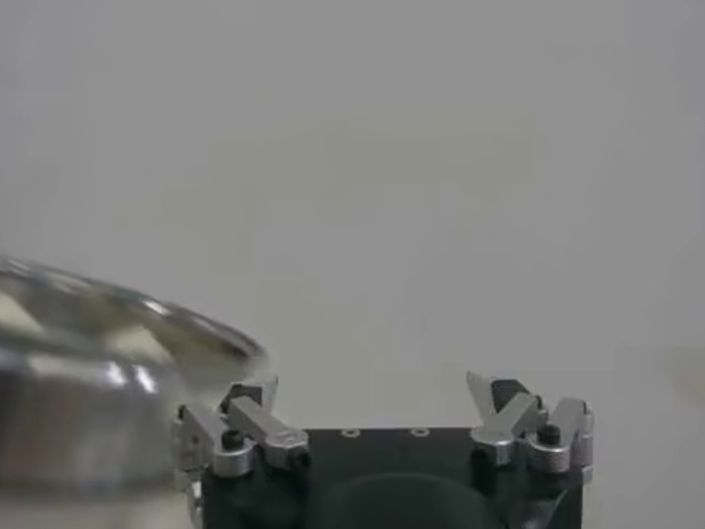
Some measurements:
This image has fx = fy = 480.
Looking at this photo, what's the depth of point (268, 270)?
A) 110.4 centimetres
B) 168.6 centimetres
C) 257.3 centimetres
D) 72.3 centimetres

D)

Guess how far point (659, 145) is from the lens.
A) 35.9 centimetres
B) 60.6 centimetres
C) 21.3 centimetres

B)

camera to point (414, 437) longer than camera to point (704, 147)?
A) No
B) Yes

A)

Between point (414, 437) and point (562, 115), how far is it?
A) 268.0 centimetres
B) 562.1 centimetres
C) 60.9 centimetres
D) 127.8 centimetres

C)

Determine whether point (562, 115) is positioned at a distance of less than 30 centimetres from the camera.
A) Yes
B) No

B)

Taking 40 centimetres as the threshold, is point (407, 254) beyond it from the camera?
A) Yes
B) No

A)

